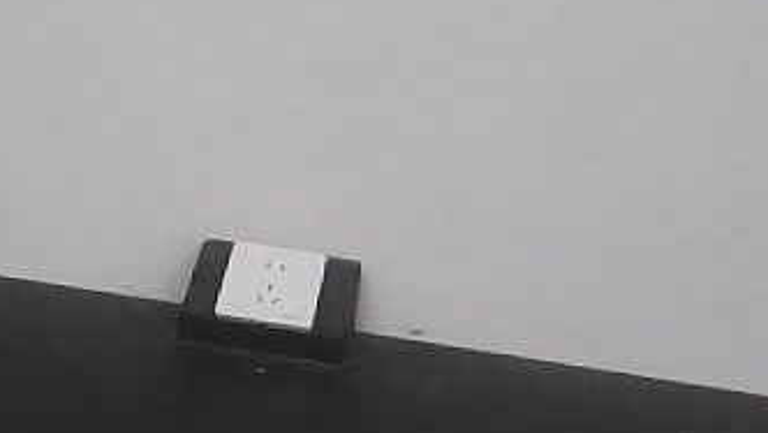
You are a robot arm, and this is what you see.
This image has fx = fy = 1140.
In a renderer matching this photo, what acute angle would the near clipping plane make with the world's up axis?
14 deg

